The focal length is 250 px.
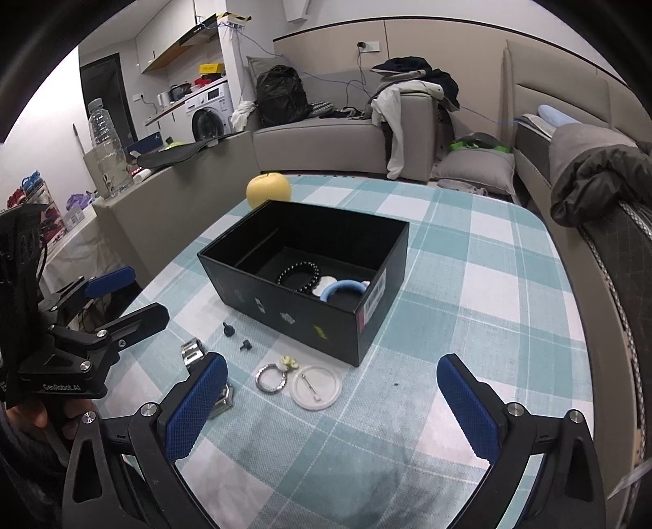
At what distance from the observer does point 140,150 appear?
3.296ft

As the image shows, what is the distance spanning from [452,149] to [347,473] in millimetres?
1670

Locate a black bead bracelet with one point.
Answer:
(298, 275)

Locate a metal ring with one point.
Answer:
(269, 377)

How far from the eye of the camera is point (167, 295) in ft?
0.965

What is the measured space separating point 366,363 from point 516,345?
5.79 inches

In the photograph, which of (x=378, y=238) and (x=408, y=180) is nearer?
(x=378, y=238)

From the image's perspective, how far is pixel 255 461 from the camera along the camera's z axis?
146mm

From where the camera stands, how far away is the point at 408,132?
105.9 centimetres

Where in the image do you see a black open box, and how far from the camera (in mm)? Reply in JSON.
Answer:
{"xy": [284, 300], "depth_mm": 186}

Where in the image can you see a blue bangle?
(344, 289)

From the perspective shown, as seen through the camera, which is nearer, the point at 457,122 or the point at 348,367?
the point at 348,367

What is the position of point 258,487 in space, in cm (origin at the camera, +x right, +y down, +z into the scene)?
(-5.4, 14.9, 13.0)

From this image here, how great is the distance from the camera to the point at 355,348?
180 millimetres

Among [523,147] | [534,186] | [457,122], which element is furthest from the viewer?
[457,122]

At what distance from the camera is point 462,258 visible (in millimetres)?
282

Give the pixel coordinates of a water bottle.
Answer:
[106,151]

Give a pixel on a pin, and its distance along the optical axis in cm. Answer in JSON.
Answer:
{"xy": [317, 385], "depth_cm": 19.1}

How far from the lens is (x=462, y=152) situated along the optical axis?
3.874 feet

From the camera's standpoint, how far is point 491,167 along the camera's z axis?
104.2cm

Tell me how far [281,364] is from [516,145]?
1.800m

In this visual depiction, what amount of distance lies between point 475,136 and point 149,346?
5.788 ft

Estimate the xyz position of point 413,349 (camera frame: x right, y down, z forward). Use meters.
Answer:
(0.069, 0.059, 0.205)
